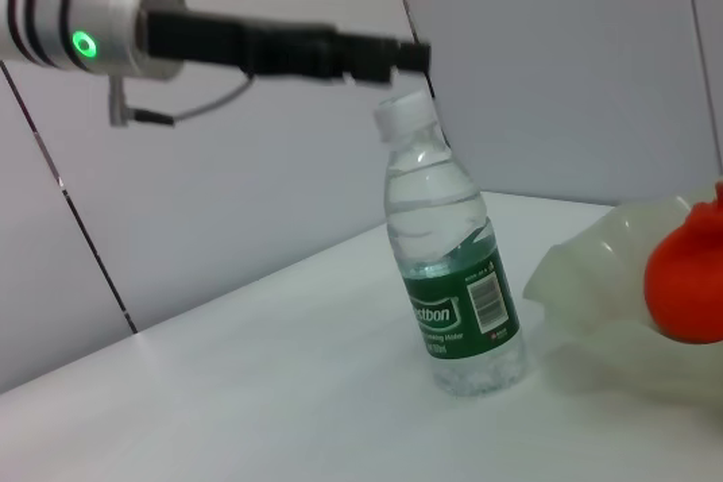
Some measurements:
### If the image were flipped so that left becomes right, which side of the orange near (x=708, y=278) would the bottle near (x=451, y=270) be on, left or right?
right

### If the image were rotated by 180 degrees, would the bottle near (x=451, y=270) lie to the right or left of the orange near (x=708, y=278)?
right

